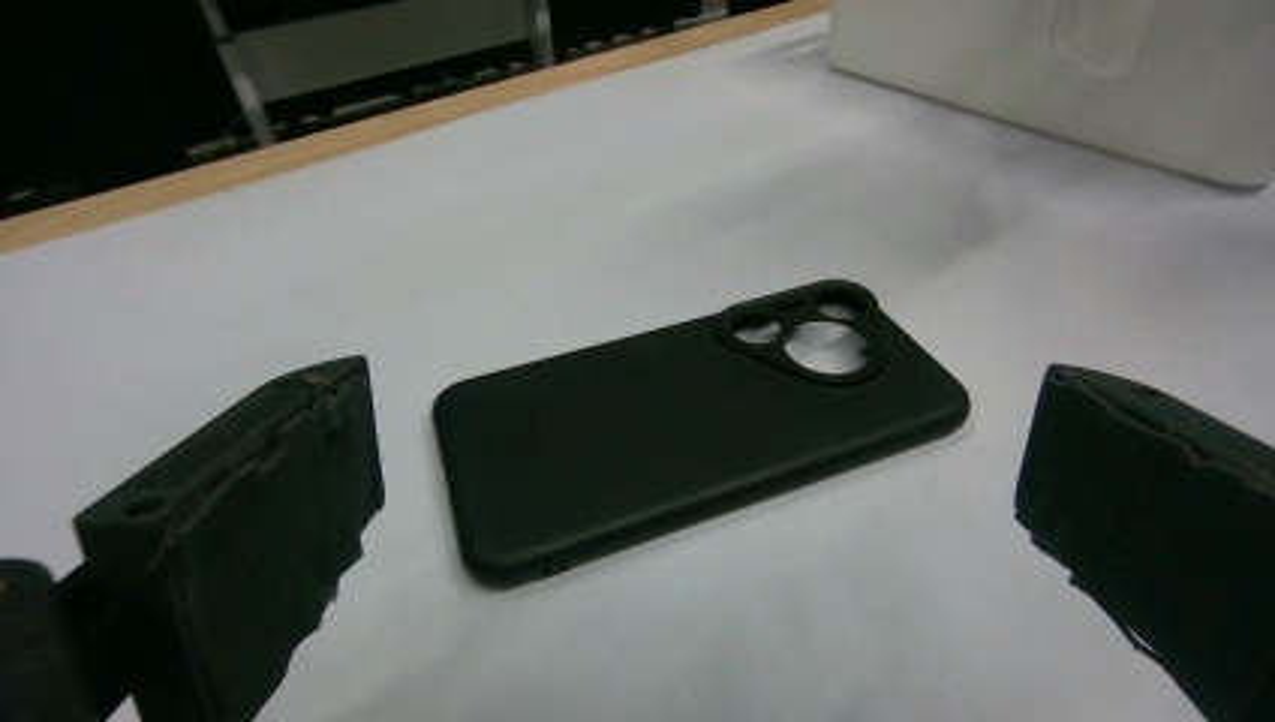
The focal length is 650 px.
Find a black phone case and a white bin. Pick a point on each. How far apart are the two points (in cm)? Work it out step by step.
Black phone case: at (617, 440), depth ≈ 19.5 cm
White bin: at (1135, 76), depth ≈ 31.9 cm
Offset in the image plane ≈ 30.1 cm
Depth offset = 31.9 − 19.5 = 12.4 cm
Total distance = √(offset in the image plane² + depth offset²) = √(30.1² + 12.4²) = 32.6 cm
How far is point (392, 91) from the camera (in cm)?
202.4
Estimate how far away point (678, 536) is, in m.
0.181
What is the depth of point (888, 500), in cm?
18.8
